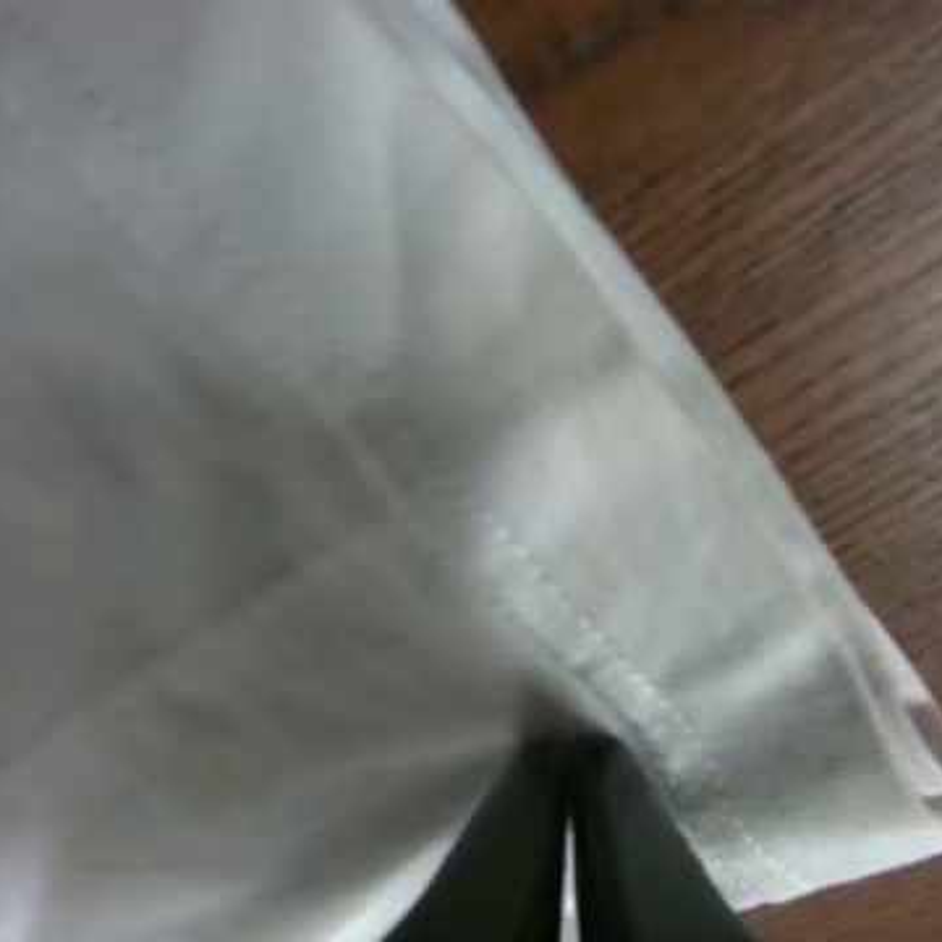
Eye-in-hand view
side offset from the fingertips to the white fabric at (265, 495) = 1.1 in to the left
